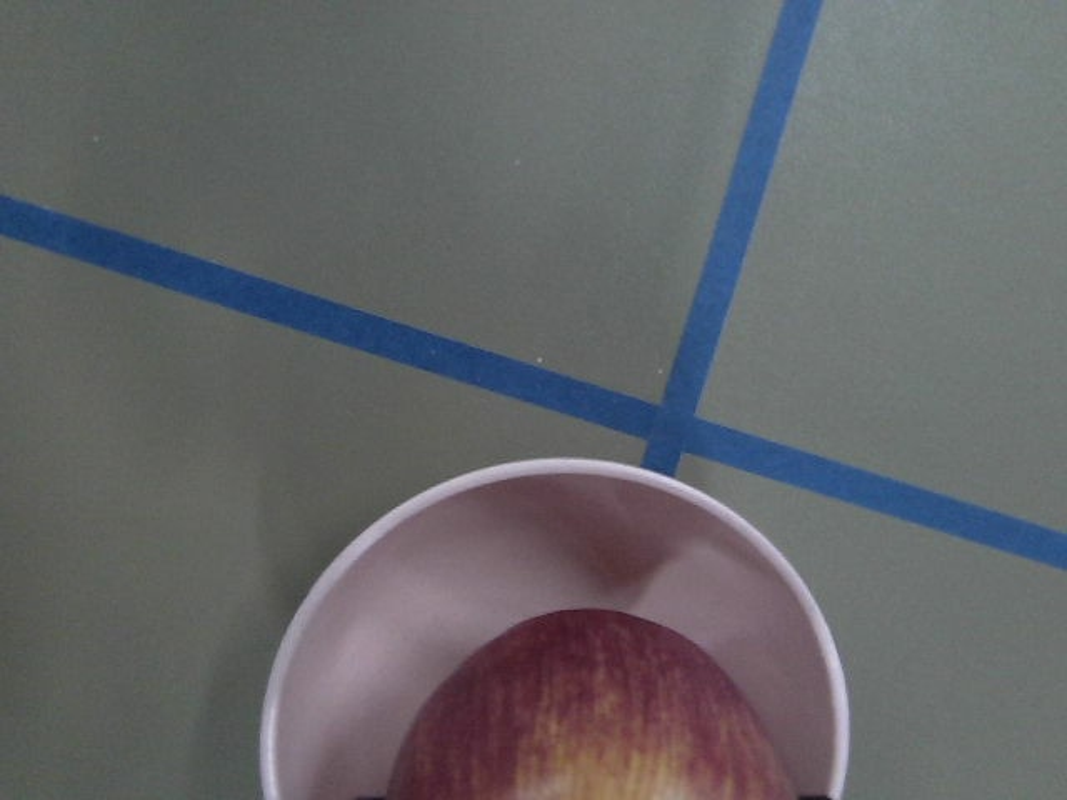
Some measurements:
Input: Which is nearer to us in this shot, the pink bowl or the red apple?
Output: the red apple
